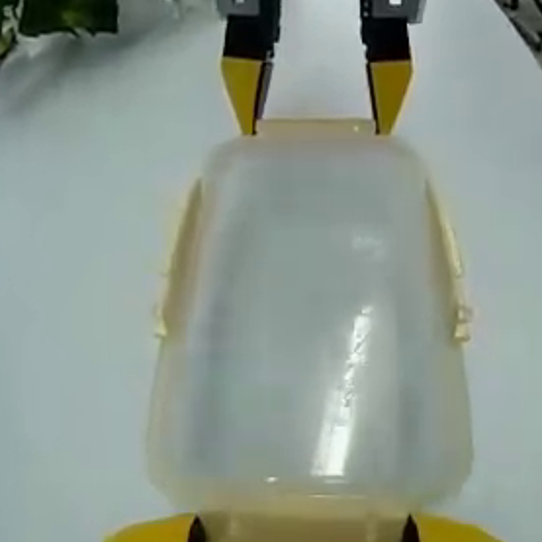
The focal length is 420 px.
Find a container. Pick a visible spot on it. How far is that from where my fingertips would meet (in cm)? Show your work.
Where the fingertips would meet: pixel (313, 485), depth ~ 12.4 cm
Container: pixel (312, 413), depth ~ 19.0 cm
Forward = object depth - fingertip depth = 19.0 - 12.4 = 6.6 cm
Right of the fingertips ~ -0.2 cm
Down from the fingertips ~ -0.9 cm
Distance = sqrt(forward**2 + right**2 + down**2) = sqrt(6.6**2 + (-0.2)**2 + (-0.9)**2) = 6.7 cm
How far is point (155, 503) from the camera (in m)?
0.181
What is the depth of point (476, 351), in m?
0.218
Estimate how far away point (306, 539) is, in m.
0.111
